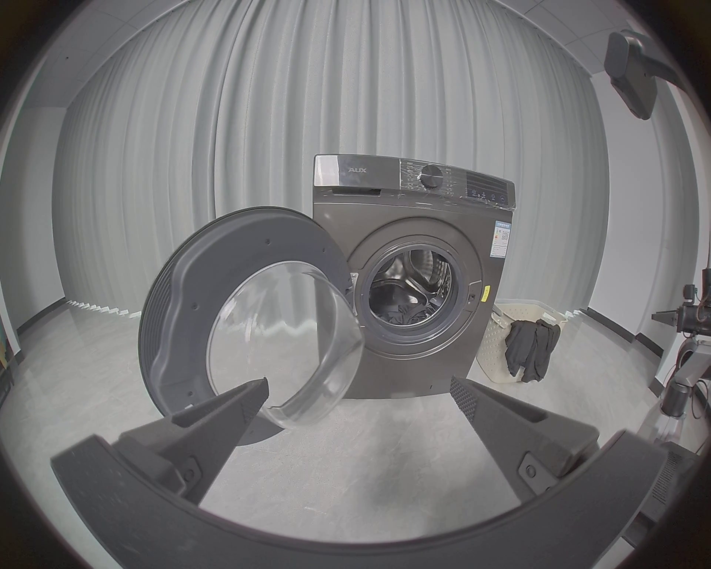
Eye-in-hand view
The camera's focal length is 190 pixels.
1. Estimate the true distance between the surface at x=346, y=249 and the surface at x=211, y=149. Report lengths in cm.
100.8 cm
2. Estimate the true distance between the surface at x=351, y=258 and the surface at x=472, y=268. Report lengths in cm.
36.9 cm
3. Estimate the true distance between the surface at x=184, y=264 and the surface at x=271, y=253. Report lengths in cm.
12.3 cm
